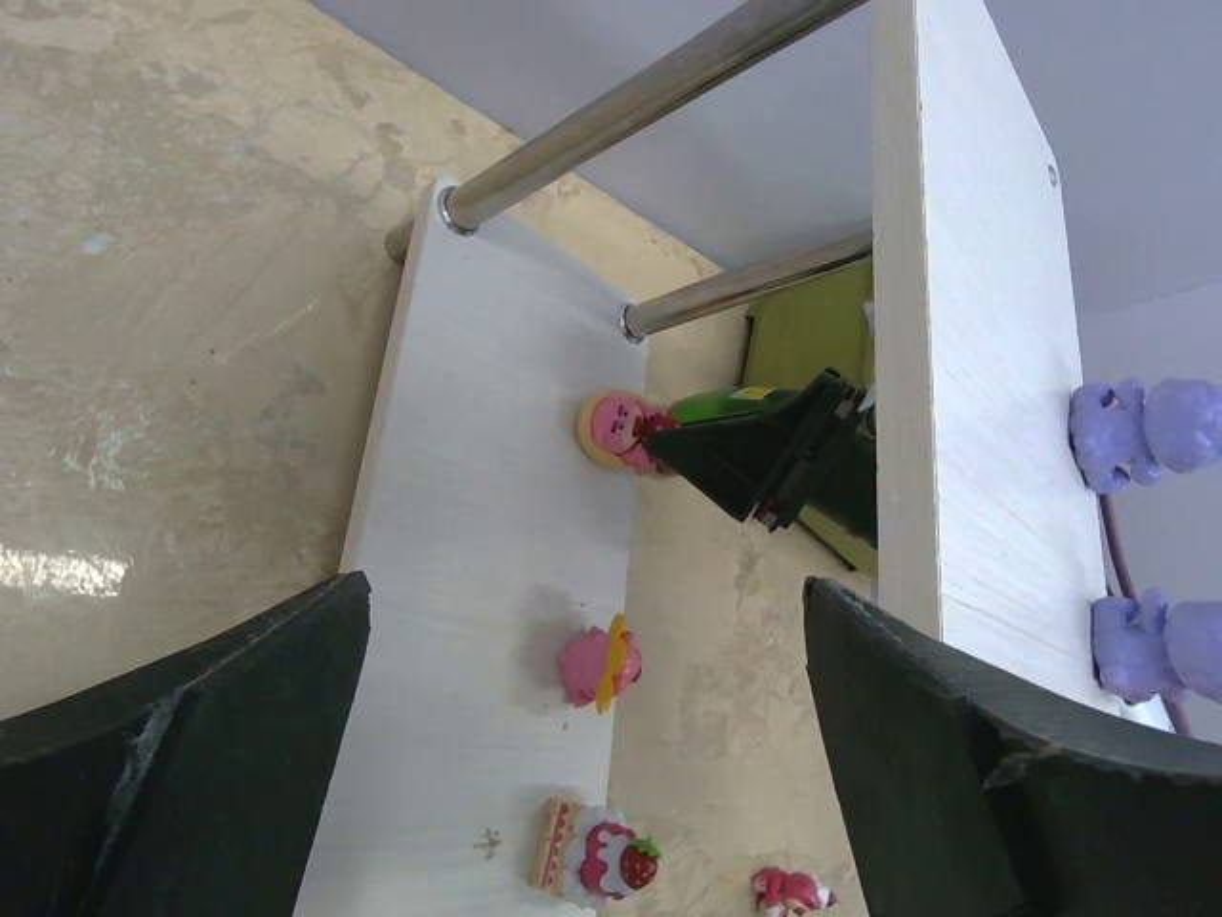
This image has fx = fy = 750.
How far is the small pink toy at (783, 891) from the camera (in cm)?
66.9
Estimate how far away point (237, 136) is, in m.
0.420
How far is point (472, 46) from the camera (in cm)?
50.4
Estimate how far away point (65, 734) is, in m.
0.072
